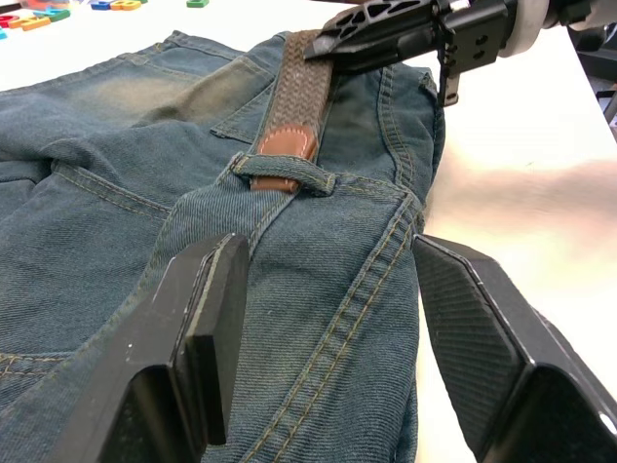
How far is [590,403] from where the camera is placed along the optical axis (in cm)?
5.0

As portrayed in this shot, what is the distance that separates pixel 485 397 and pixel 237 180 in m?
0.159

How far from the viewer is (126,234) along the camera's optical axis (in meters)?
0.196

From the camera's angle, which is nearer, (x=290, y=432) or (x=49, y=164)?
(x=290, y=432)

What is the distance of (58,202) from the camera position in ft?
0.697

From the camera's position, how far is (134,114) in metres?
0.319

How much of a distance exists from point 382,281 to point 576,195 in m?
0.171

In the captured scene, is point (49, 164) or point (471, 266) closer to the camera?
point (471, 266)

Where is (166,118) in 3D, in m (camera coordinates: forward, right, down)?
(0.293, -0.109, -0.087)

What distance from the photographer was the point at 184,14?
59.8 cm

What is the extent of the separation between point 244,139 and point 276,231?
12.9 cm

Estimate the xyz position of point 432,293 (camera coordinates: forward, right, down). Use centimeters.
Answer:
(8.8, 2.8, 1.4)

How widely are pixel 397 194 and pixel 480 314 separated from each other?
131mm

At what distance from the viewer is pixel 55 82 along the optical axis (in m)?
0.372

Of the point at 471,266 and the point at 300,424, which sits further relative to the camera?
the point at 300,424

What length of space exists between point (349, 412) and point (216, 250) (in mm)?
81

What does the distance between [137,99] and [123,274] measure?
22.6cm

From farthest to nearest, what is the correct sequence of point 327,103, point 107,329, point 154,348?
point 327,103, point 107,329, point 154,348

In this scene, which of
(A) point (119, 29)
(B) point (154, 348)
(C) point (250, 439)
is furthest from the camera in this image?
(A) point (119, 29)

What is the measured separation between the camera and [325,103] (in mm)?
244

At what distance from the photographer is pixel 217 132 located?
28.6 centimetres

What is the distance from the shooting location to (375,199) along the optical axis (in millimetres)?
191

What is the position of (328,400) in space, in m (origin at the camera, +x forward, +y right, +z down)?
(0.129, 0.007, 0.057)
